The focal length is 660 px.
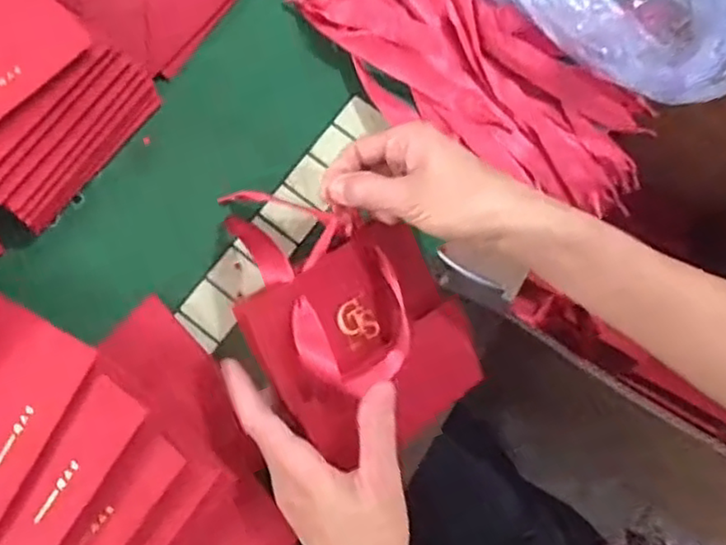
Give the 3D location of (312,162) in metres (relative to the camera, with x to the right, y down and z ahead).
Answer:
(-0.041, -0.085, 0.503)

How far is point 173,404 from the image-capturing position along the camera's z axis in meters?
0.433

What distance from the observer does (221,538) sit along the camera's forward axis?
0.441 m

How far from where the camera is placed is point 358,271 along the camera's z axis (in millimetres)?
433

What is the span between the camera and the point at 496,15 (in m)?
0.506

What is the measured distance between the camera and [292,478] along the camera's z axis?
0.382m

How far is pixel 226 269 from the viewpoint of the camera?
0.482m

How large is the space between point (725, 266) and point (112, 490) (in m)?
1.089

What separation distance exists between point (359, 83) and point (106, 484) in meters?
0.335

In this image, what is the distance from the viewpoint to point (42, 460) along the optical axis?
0.399 m

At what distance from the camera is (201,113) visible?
57.8 centimetres

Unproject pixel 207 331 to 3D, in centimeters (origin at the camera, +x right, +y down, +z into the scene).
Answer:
(-11.6, 4.2, 47.3)

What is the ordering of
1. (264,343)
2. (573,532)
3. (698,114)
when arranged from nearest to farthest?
(264,343) < (573,532) < (698,114)

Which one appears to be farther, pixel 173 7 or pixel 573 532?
pixel 573 532

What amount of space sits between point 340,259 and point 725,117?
2.127ft

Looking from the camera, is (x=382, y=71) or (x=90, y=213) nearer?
(x=382, y=71)

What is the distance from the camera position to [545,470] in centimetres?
98.8

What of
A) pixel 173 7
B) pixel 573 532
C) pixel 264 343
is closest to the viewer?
pixel 264 343

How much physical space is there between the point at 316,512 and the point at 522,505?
23.8 cm

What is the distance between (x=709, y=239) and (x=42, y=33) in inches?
42.19

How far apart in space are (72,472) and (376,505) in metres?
0.188

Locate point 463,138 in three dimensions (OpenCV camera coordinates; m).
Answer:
(0.074, -0.102, 0.511)

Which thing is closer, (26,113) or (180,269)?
(26,113)
